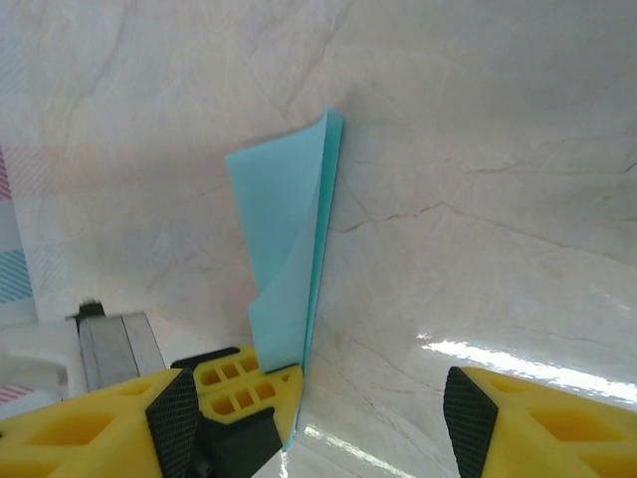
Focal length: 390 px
L/R of the paper at 282,178 w.r.t. gripper: Left.
the paper at 282,178 forward distance from tips along the approach axis: 13.9 cm.
EE-frame vertical error the paper at 282,178: Up by 0.8 cm.
